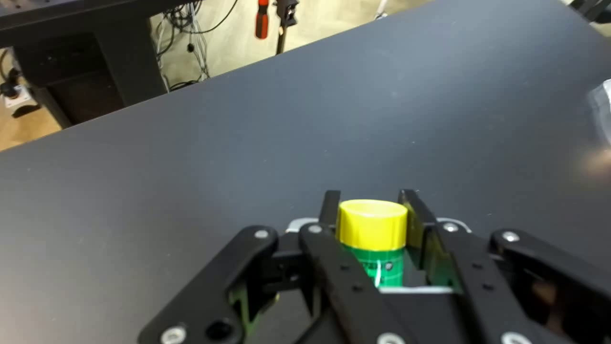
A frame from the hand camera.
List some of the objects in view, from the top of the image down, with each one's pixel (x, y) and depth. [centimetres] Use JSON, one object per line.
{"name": "red black screwdriver", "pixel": [261, 24], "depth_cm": 68.3}
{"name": "white power strip", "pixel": [24, 97], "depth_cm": 113.0}

